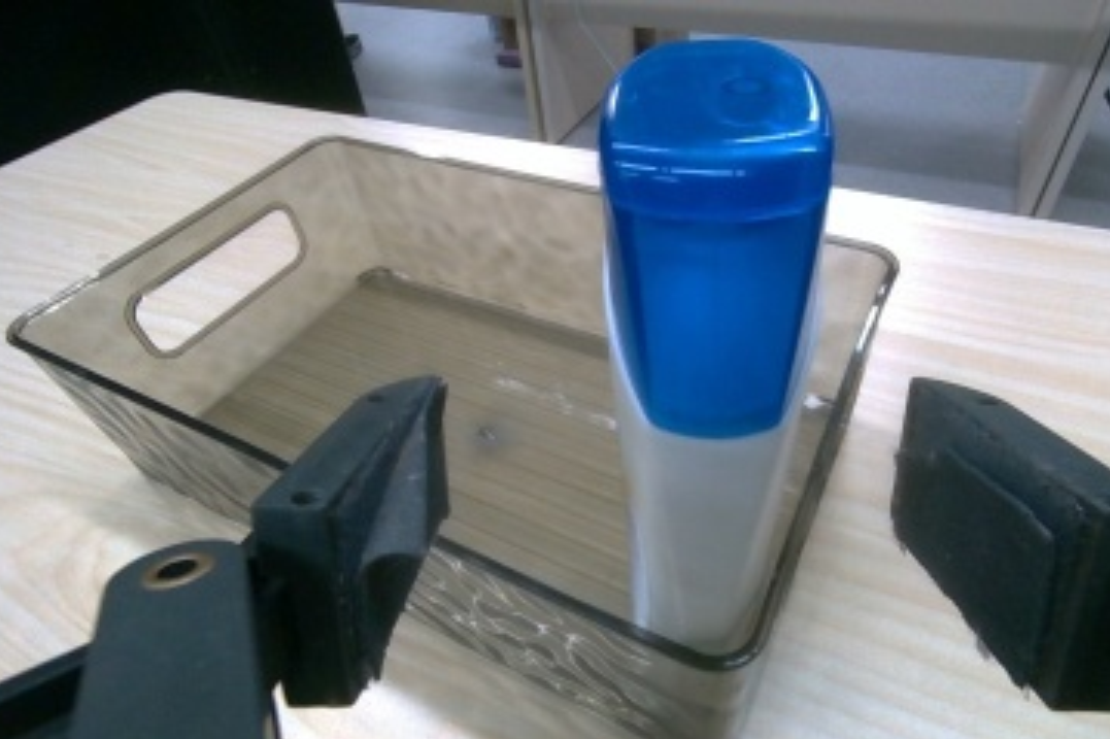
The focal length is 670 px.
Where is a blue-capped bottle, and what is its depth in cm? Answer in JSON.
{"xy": [715, 125], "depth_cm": 8.8}
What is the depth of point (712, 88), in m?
0.096
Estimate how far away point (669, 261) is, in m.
0.089
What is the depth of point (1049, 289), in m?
0.328
